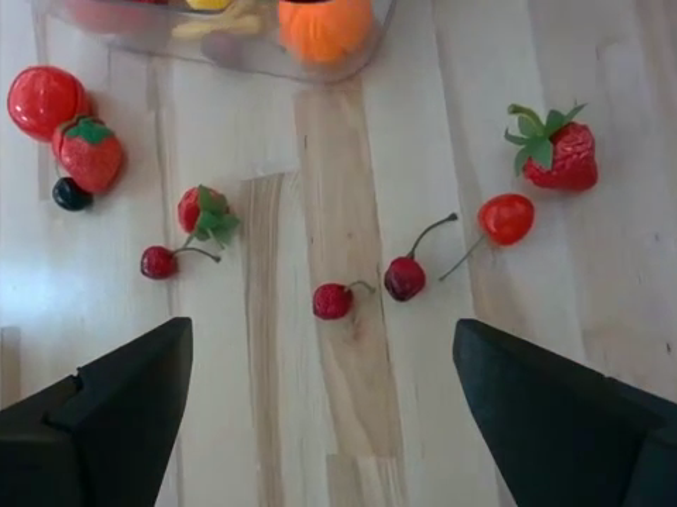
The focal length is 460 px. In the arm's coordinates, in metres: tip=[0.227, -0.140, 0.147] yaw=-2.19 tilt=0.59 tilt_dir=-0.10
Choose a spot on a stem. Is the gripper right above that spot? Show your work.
Stem: at (453, 217)
Where the gripper would land: (388, 332)
Offset right in the image ~ 0.037 m
Offset up in the image ~ 0.061 m
Image right, in the arm's axes = (cos(yaw), sin(yaw)) = (cos(-2.19), sin(-2.19)) = (-0.580, -0.814)
Image up, in the arm's axes = (-sin(yaw), cos(yaw)) = (0.814, -0.580)
Move = offset right * image right + offset up * image up = 0.037 * (-0.580, -0.814) + 0.061 * (0.814, -0.580) = (0.028, -0.065) m
Goal = tip + move = (0.227, -0.140) + (0.028, -0.065) = (0.255, -0.205) m
Length of the move = sqrt(0.028**2 + (-0.065)**2) = 0.071 m
Lined up (within 0.02 m)? 0.071 >= 0.02, so no
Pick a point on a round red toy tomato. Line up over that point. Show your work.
Round red toy tomato: at (48, 99)
Where the gripper would land: (388, 332)
Offset right in the image ~ -0.221 m
Offset up in the image ~ 0.158 m
Image right, in the arm's axes = (cos(yaw), sin(yaw)) = (cos(-2.19), sin(-2.19)) = (-0.580, -0.814)
Image up, in the arm's axes = (-sin(yaw), cos(yaw)) = (0.814, -0.580)
Move = offset right * image right + offset up * image up = -0.221 * (-0.580, -0.814) + 0.158 * (0.814, -0.580) = (0.257, 0.088) m
Goal = tip + move = (0.227, -0.140) + (0.257, 0.088) = (0.484, -0.052) m
Length of the move = sqrt(0.257**2 + 0.088**2) = 0.272 m
Lined up before moving (within 0.02 m)? 0.272 >= 0.02, so no
